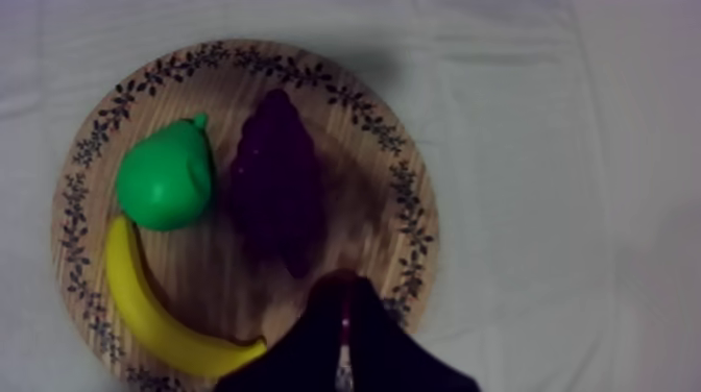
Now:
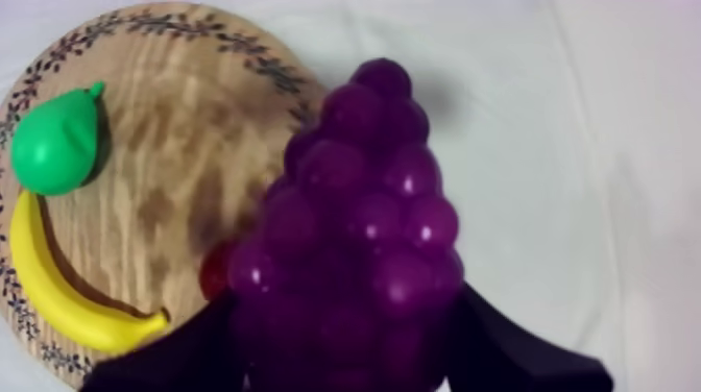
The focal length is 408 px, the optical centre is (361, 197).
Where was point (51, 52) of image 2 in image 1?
[146, 73]
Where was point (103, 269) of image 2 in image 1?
[202, 298]
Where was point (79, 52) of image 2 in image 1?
[179, 78]
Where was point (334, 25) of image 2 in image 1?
[430, 88]
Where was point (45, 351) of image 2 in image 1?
[130, 373]
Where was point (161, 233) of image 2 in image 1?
[264, 269]
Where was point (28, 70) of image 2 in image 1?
[118, 88]
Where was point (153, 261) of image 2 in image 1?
[255, 293]
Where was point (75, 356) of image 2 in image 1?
[165, 378]
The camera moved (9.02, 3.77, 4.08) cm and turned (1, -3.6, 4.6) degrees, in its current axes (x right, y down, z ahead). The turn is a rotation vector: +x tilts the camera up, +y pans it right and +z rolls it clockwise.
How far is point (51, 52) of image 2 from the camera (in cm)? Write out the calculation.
Same point in image 1: (146, 73)
Lens distortion: too large to triangulate
Depth ≈ 23.2 cm
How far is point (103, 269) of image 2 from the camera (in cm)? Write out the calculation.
Same point in image 1: (202, 298)
Lens distortion: too large to triangulate
Depth ≈ 24.5 cm
